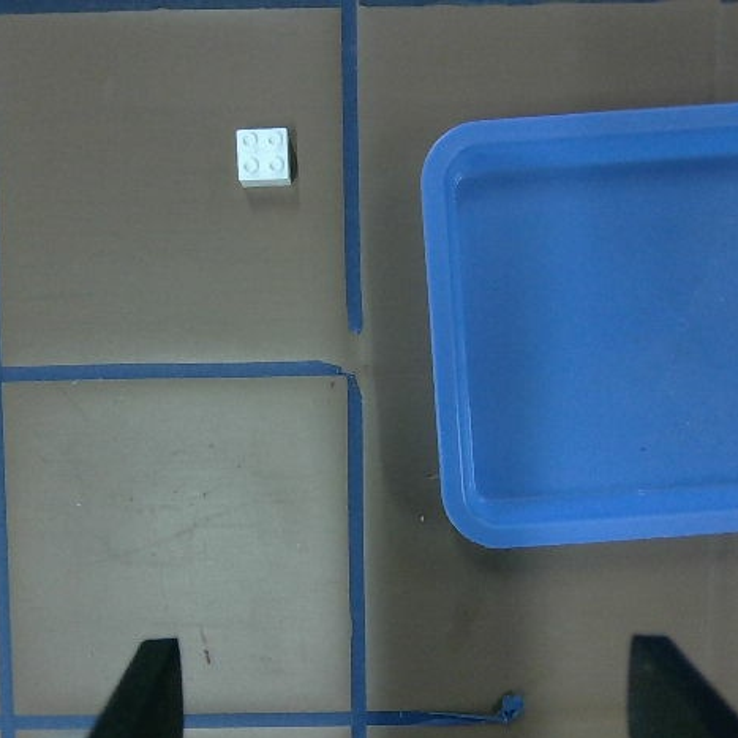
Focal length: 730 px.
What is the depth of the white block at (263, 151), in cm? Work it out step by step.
True span ≈ 3.5 cm
Edge pixels: (262, 128), (265, 185)
Span in the image = √((265 − 262)² + (185 − 128)²) = 57 px
Distance from the camera = focal length × true span ÷ span in the image = 730 × 3.5 ÷ 57 = 44.8 cm
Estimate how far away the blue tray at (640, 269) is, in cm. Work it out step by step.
True span ≈ 26.3 cm
Edge pixels: (635, 110), (662, 534)
Span in the image = √((662 − 635)² + (534 − 110)²) = 425 px
Distance from the camera = focal length × true span ÷ span in the image = 730 × 26.3 ÷ 425 = 45.2 cm
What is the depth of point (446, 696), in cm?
49.8
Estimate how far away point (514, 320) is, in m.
0.486
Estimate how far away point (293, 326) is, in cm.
48.8
